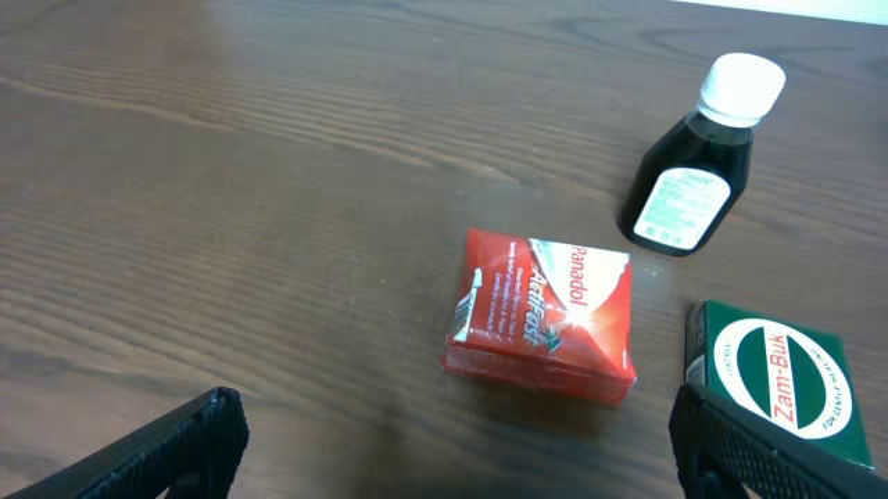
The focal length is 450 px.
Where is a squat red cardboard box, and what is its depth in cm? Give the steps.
Location: (537, 337)
Edge pixels: (459, 296), (629, 331)
Apparent span = √((629 - 459)² + (331 - 296)²) = 174 px
True span ≈ 7.9 cm
Distance = focal length · true span / apparent span = 450 · 7.9 / 174 = 20.4 cm
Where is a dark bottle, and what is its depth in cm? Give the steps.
Location: (688, 185)
Edge pixels: (641, 246), (773, 64)
Apparent span = √((773 - 641)² + (246 - 64)²) = 225 px
True span ≈ 11.2 cm
Distance = focal length · true span / apparent span = 450 · 11.2 / 225 = 22.4 cm
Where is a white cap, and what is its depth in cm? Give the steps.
Location: (744, 82)
Edge pixels: (723, 124), (757, 57)
Apparent span = √((757 - 723)² + (124 - 57)²) = 75 px
True span ≈ 3.3 cm
Distance = focal length · true span / apparent span = 450 · 3.3 / 75 = 19.8 cm
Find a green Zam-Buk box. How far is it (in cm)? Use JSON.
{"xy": [766, 361], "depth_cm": 20.1}
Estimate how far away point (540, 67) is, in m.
0.406
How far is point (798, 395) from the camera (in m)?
0.191
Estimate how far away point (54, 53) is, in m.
0.410
